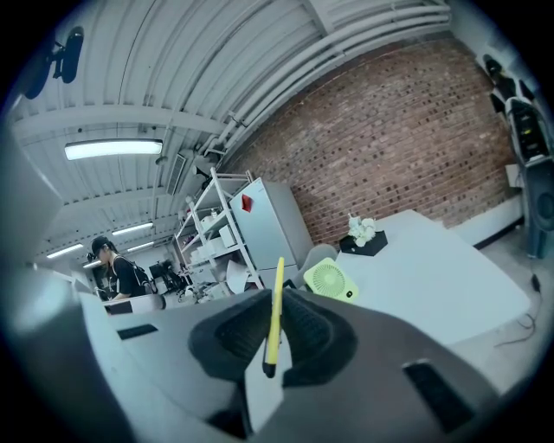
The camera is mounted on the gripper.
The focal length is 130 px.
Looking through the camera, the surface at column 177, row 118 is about 1.15 m away.
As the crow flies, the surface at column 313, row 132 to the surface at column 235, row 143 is 1.18 m.
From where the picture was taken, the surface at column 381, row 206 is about 1.14 m away.
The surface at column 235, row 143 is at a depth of 1.79 m.
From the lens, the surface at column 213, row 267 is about 1.90 m away.
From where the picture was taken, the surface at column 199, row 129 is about 1.44 m away.
